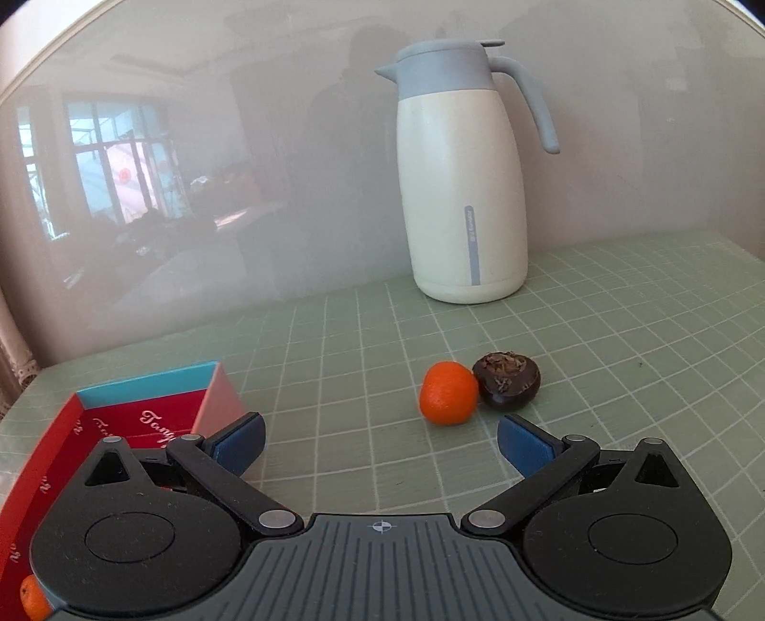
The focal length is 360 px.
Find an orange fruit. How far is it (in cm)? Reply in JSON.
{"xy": [450, 387], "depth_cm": 20.8}
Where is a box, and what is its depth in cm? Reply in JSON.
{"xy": [149, 410], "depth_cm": 24.6}
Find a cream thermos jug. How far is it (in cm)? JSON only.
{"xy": [460, 179], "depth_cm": 29.4}
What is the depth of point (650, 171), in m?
0.399
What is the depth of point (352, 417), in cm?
25.0
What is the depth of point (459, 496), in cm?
17.7
